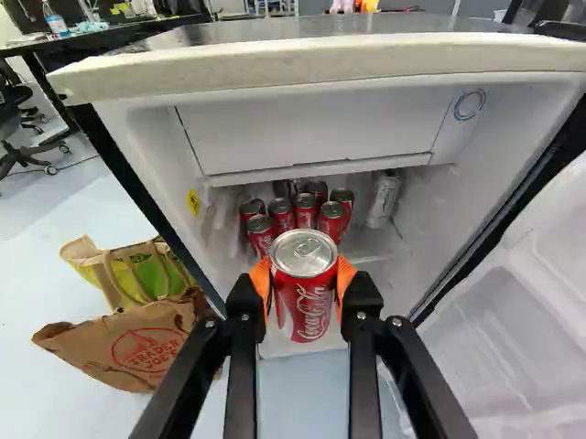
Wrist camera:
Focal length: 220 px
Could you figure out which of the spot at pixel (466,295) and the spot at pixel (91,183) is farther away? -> spot at pixel (91,183)
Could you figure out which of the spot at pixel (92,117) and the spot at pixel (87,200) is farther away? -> spot at pixel (87,200)
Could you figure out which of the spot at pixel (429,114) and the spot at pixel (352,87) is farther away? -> spot at pixel (429,114)
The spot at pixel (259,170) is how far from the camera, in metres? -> 0.32
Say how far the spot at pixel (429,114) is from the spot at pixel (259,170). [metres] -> 0.24
